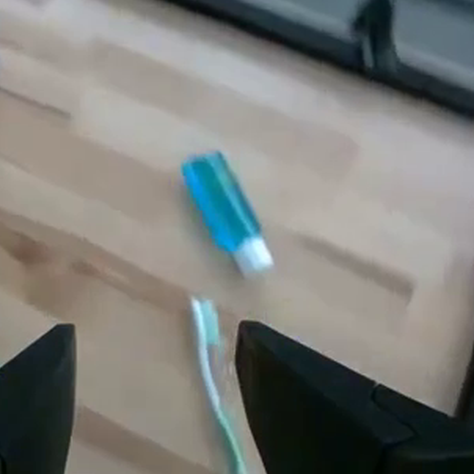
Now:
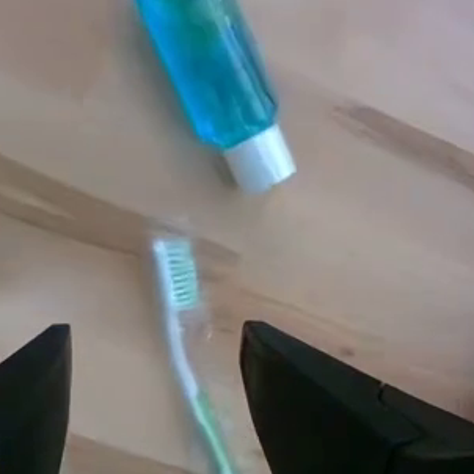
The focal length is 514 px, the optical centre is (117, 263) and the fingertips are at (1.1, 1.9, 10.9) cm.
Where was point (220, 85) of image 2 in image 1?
[228, 215]
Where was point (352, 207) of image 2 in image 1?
[313, 293]
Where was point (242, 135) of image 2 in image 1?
[242, 242]
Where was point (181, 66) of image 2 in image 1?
[207, 207]
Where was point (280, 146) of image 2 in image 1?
[264, 249]
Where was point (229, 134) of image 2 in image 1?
[235, 241]
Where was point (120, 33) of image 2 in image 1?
[174, 194]
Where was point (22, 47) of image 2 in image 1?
[122, 198]
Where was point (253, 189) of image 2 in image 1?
[250, 274]
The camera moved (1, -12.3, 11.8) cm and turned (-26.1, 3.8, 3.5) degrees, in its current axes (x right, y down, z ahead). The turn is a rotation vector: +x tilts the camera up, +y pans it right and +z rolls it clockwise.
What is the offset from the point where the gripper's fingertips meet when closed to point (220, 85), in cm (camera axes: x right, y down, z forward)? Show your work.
In image 1: (228, 215)
Lens distortion: small
Without the rotation = (228, 215) rotated by (26.1, -3.8, -3.5) degrees = (196, -56)
Parallax in y = -56 - 85 = -141 px
Pixels from centre = -56 - 263 = -319 px
Depth = (focal length · move down - pixels from centre · move ahead) / parallax = (514 · (-12.3) - (-319) · 11.8) / (-141) = (-6322.2 - (-3764.2)) / (-141) = -2558 / (-141) = 18.1 cm
Right of the camera = (x - centre x) · depth / focal length = (220 - 117) · 18.1 / 514 = 3.6 cm
Down from the camera = (y - centre y) · depth / focal length = (85 - 263) · 18.1 / 514 = -6.3 cm
Offset = (right, down, depth) - fingertips = (3.6, -6.3, 18.1) - (1.1, 1.9, 10.9) = (2.5, -8.2, 7.2) cm
Between the fingers? no
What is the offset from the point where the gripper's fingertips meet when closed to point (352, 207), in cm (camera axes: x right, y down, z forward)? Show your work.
In image 1: (313, 293)
Lens distortion: small
Without the rotation = (313, 293) rotated by (26.1, -3.8, -3.5) degrees = (283, 37)
Parallax in y = 37 - 207 = -170 px
Pixels from centre = 37 - 263 = -226 px
Depth = (focal length · move down - pixels from centre · move ahead) / parallax = (514 · (-12.3) - (-226) · 11.8) / (-170) = (-6322.2 - (-2666.8)) / (-170) = -3655.4 / (-170) = 21.5 cm
Right of the camera = (x - centre x) · depth / focal length = (352 - 117) · 21.5 / 514 = 9.8 cm
Down from the camera = (y - centre y) · depth / focal length = (207 - 263) · 21.5 / 514 = -2.3 cm
Offset = (right, down, depth) - fingertips = (9.8, -2.3, 21.5) - (1.1, 1.9, 10.9) = (8.7, -4.2, 10.6) cm
Between the fingers? no
